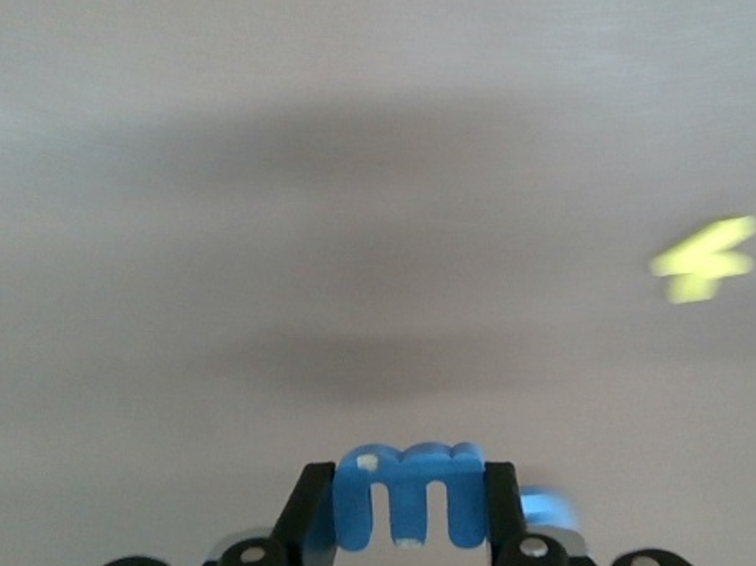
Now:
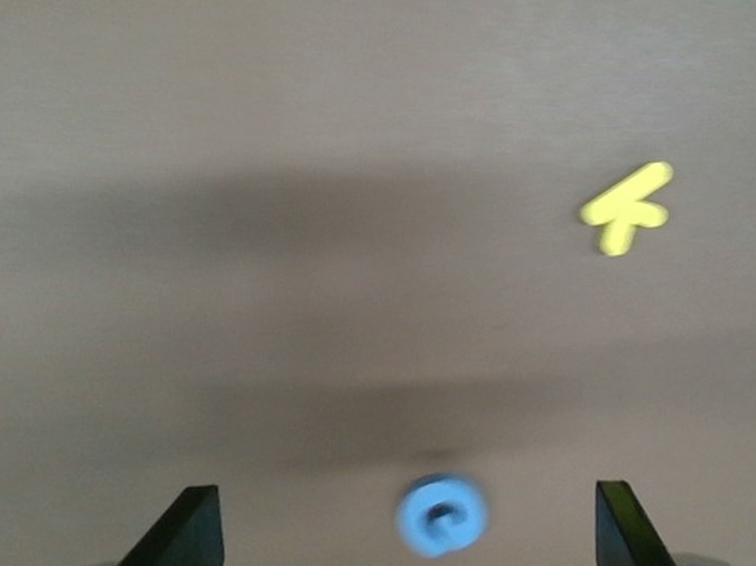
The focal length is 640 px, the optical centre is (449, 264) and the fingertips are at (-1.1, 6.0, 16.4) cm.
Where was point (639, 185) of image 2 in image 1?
[717, 237]
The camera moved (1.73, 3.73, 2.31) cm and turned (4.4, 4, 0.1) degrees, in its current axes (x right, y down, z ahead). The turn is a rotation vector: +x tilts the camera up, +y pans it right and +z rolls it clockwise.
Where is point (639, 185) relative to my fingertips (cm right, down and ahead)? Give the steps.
In image 1: (717, 237)
Lens distortion: small
Without the rotation = (717, 237) rotated by (-4.4, -4, -0.1) degrees = (666, 286)
Disparity in y = 286 − 185 = 101 px
Pixels from centre = 286 − 264 = 22 px
Depth = (focal length × move down − pixels from centre × move ahead) / disparity = (640 × 3.73 − 22 × 2.31) / 101 = (2387.2 − 50.82) / 101 = 2336.38 / 101 = 23.1 cm
Right of the camera = (x − centre x) × depth / focal length = (639 − 449) × 23.1 / 640 = 6.9 cm
Down from the camera = (y − centre y) × depth / focal length = (185 − 264) × 23.1 / 640 = -2.9 cm
From the fingertips = (right, down, depth) − fingertips = (6.9, -2.9, 23.1) − (-1.1, 6.0, 16.4) = (8.0, -8.9, 6.7) cm
If I closed now, would that point be between the fingertips? no
